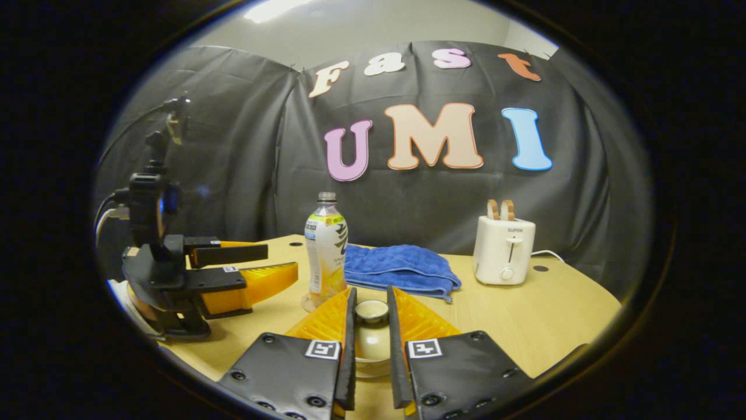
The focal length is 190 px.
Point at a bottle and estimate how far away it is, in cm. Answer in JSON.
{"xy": [325, 251], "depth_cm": 25.1}
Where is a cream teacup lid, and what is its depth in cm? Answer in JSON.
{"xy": [372, 341], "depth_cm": 8.8}
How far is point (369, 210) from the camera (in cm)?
84.1
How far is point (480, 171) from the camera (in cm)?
61.2
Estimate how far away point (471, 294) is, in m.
0.326
